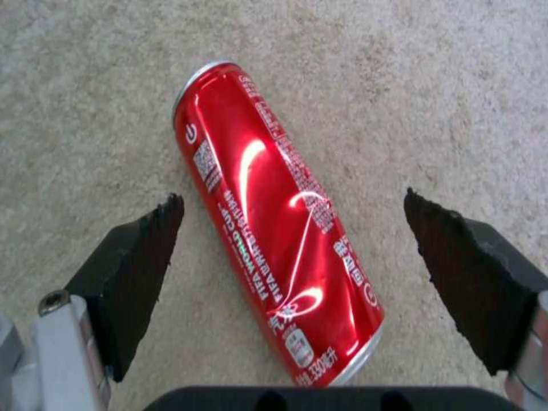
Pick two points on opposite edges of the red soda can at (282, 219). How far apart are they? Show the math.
Actual size ≈ 6.1 cm
Opposite edges: (225, 247), (328, 198)
Apparent size = sqrt((328 - 225)^2 + (247 - 198)^2) = 114 px
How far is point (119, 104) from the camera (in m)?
0.20
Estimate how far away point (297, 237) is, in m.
0.14
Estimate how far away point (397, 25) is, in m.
0.26
